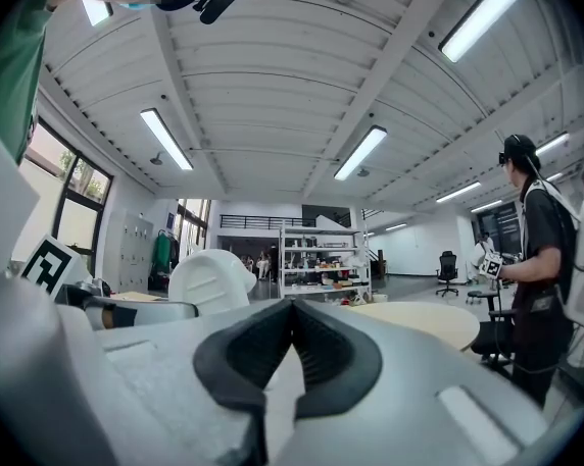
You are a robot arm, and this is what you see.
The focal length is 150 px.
Input: Is the surface at <230, 193> more remote from the camera than the surface at <342, 175>? Yes or no?
Output: yes
Input: Is the surface at <369, 280> more remote from the camera than the surface at <396, 295>? Yes or no?
Output: no
Input: Is the surface at <330, 182> more remote from the camera than the surface at <261, 168>? Yes or no?
Output: yes
Input: How far away from the viewer does the surface at <312, 165> sit?
Output: 268 cm
Input: Measure the straight-line distance from the surface at <261, 168> to the surface at <369, 280>.
Output: 329 cm
